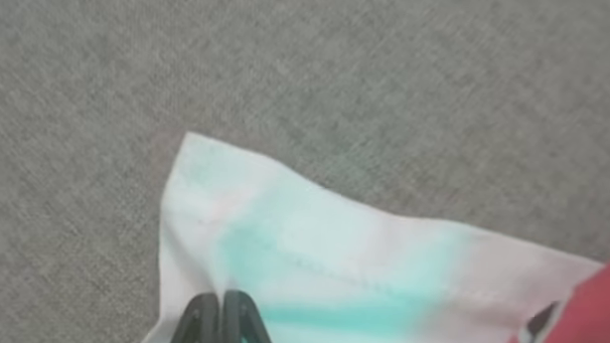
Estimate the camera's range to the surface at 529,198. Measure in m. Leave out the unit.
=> 0.119
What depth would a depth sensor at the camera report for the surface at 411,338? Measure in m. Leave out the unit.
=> 0.102
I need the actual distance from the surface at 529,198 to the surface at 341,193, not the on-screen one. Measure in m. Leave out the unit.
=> 0.041
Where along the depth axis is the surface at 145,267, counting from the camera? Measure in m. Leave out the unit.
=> 0.102
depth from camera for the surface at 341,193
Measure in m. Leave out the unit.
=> 0.114
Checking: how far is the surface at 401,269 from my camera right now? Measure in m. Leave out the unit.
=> 0.106
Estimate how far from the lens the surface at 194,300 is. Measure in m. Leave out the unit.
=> 0.096
